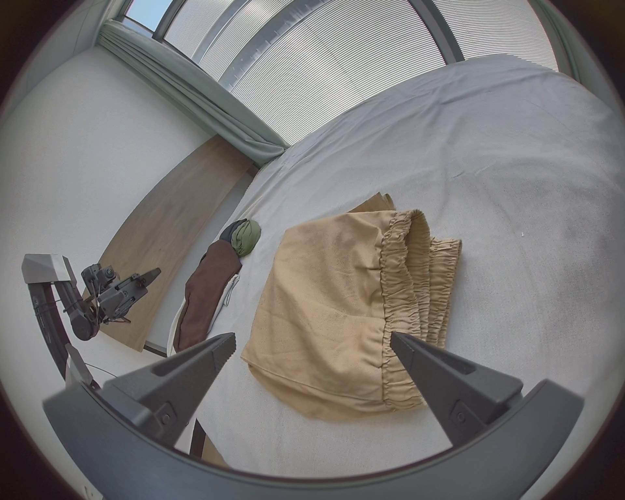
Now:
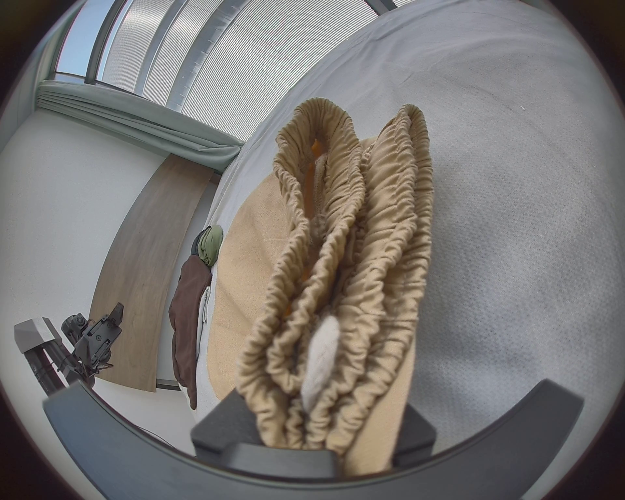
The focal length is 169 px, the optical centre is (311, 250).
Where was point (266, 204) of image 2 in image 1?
[335, 240]
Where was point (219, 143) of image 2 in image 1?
[265, 138]
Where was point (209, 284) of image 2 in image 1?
[237, 273]
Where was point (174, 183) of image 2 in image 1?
[214, 163]
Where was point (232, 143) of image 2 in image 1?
[278, 142]
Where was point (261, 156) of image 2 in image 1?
[313, 173]
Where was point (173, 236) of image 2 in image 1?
[200, 213]
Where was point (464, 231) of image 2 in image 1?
[454, 301]
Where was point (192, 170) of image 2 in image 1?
[233, 156]
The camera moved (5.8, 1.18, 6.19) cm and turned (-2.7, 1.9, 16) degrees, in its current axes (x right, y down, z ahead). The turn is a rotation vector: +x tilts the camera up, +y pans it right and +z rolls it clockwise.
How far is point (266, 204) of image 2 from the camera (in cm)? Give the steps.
Same point in image 1: (335, 240)
Lens distortion: small
Without the rotation = (335, 240) rotated by (2.7, -1.9, -16) degrees = (325, 227)
Disparity in x = 325 − 266 = 59 px
Pixels from centre = 325 − 311 = 14 px
Depth = (focal length × move right − pixels from centre × move ahead) / disparity = (169 × 5.8 − 14 × 6.19) / 59 = (980.2 − 86.66) / 59 = 893.54 / 59 = 15.1 cm
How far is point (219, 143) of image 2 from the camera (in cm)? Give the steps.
Same point in image 1: (265, 138)
Lens distortion: too large to triangulate
Depth by eye ≈ 98.5 cm
